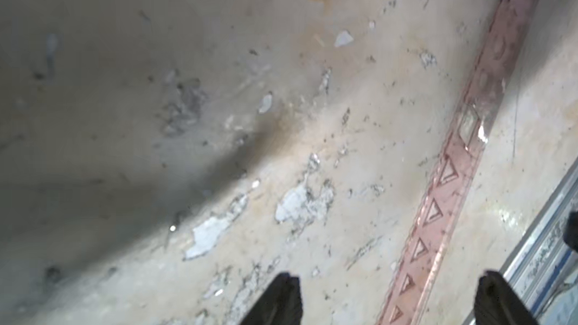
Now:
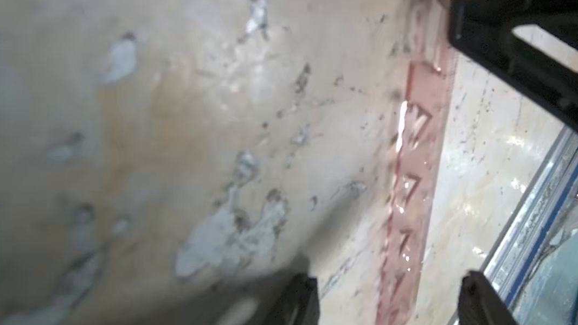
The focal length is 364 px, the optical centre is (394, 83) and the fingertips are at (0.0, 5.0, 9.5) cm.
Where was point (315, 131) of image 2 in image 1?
[352, 147]
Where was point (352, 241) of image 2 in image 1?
[374, 227]
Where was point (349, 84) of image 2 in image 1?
[373, 121]
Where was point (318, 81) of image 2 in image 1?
[354, 118]
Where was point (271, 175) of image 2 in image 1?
[326, 170]
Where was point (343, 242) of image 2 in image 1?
[368, 226]
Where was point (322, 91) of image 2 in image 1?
[356, 124]
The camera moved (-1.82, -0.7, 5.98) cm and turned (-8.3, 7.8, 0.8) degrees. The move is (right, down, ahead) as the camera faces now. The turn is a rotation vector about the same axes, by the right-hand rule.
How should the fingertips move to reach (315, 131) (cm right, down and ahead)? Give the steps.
In image 1: (352, 147)
Lens distortion: small
Corrected for the turn = (352, 147) rotated by (8.3, -7.8, -0.8) degrees = (302, 95)
Shift in y = 95 - 131 = -36 px
Pixels from centre = 95 - 83 = 12 px
Depth = (focal length · move down - pixels from centre · move ahead) / shift = (364 · (-0.7) - 12 · 5.98) / (-36) = (-254.8 - 71.76) / (-36) = -326.56 / (-36) = 9.1 cm
Right of the camera = (x - centre x) · depth / focal length = (315 - 394) · 9.1 / 364 = -2.0 cm
Down from the camera = (y - centre y) · depth / focal length = (131 - 83) · 9.1 / 364 = 1.2 cm
Offset = (right, down, depth) - fingertips = (-2.0, 1.2, 9.1) - (0.0, 5.0, 9.5) = (-2.0, -3.8, -0.4) cm
If I closed now, would that point be between the fingertips? no
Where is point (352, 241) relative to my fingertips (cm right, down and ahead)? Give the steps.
In image 1: (374, 227)
Lens distortion: small
Corrected for the turn = (374, 227) rotated by (8.3, -7.8, -0.8) degrees = (327, 171)
Shift in y = 171 - 241 = -70 px
Pixels from centre = 171 - 83 = 88 px
Depth = (focal length · move down - pixels from centre · move ahead) / shift = (364 · (-0.7) - 88 · 5.98) / (-70) = (-254.8 - 526.24) / (-70) = -781.04 / (-70) = 11.2 cm
Right of the camera ≈ -1.3 cm
Down from the camera ≈ 4.5 cm
Offset = (right, down, depth) - fingertips = (-1.3, 4.5, 11.2) - (0.0, 5.0, 9.5) = (-1.3, -0.5, 1.7) cm
If I closed now, would that point be between the fingertips? no
